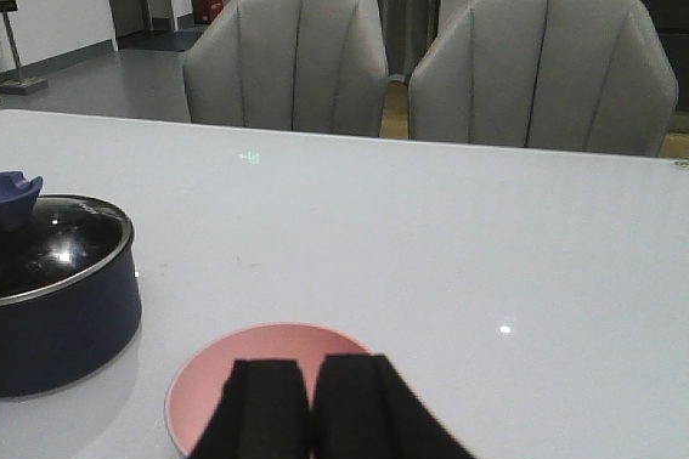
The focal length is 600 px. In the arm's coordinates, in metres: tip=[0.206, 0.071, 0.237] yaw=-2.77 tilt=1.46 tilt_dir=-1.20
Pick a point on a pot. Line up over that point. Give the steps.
Pot: at (26, 301)
Going straight down, the gripper lands at: (312, 402)
Error right in the picture ≈ -0.193 m
Error up in the picture ≈ 0.247 m
Picture right, in the arm's axes = (cos(yaw), sin(yaw)) = (cos(-2.77), sin(-2.77)) = (-0.932, -0.363)
Picture up, in the arm's axes = (-sin(yaw), cos(yaw)) = (0.363, -0.932)
Move = error right · picture right + error up · picture up = -0.193 · (-0.932, -0.363) + 0.247 · (0.363, -0.932) = (0.270, -0.160) m
Target = tip + move = (0.206, 0.071) + (0.270, -0.160) = (0.476, -0.089) m
Distance to move = √(0.270² + (-0.160)²) = 0.314 m
Already lined up (within 0.02 m)? 0.314 ≥ 0.02, so no
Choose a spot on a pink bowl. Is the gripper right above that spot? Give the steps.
Pink bowl: at (193, 397)
Going straight down, the gripper lands at: (312, 402)
Error right in the picture ≈ -0.081 m
Error up in the picture ≈ 0.199 m
Picture right, in the arm's axes = (cos(yaw), sin(yaw)) = (cos(-2.77), sin(-2.77)) = (-0.932, -0.363)
Picture up, in the arm's axes = (-sin(yaw), cos(yaw)) = (0.363, -0.932)
Move = error right · picture right + error up · picture up = -0.081 · (-0.932, -0.363) + 0.199 · (0.363, -0.932) = (0.148, -0.156) m
Target = tip + move = (0.206, 0.071) + (0.148, -0.156) = (0.354, -0.085) m
Distance to move = √(0.148² + (-0.156)²) = 0.215 m
Lined up (within 0.02 m)? 0.215 ≥ 0.02, so no
